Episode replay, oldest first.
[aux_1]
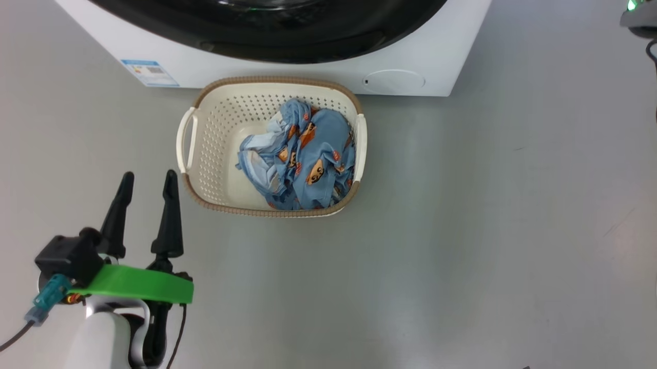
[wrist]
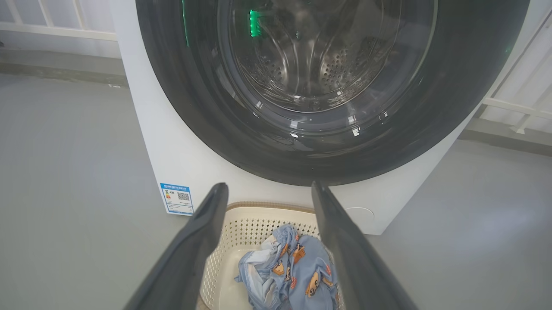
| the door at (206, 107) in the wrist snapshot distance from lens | 34 cm |
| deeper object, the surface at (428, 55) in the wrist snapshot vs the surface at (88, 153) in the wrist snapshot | the surface at (88, 153) in the wrist snapshot |
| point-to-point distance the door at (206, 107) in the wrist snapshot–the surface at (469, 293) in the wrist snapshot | 73 cm |
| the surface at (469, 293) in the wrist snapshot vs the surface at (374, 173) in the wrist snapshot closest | the surface at (374, 173) in the wrist snapshot |
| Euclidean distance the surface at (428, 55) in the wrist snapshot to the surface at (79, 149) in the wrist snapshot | 96 cm |
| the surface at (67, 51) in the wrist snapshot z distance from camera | 112 cm |
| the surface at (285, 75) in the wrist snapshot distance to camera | 38 cm |
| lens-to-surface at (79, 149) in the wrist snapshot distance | 69 cm |
